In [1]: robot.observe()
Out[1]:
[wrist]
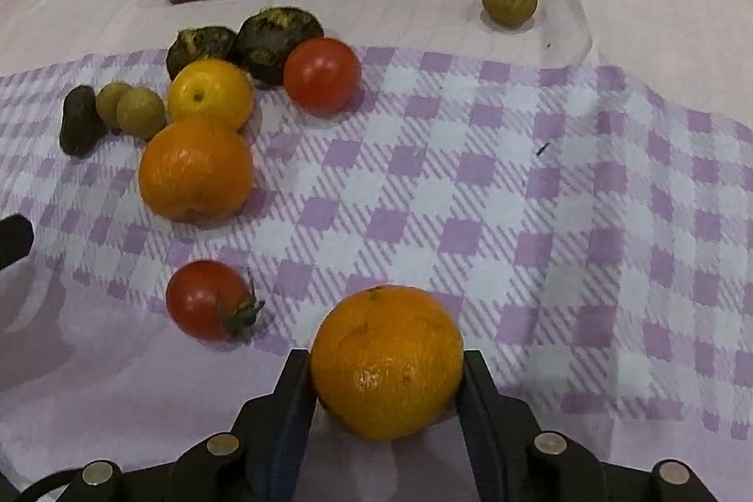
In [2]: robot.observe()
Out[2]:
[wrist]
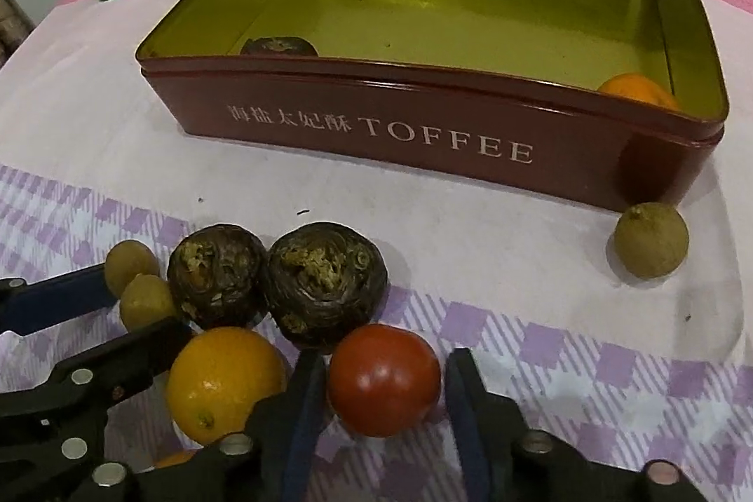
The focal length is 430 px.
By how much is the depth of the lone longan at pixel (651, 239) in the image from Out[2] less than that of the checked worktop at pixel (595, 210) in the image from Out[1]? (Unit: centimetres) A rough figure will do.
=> 2
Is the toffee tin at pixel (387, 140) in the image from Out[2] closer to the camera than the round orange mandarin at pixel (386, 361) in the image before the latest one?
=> nope
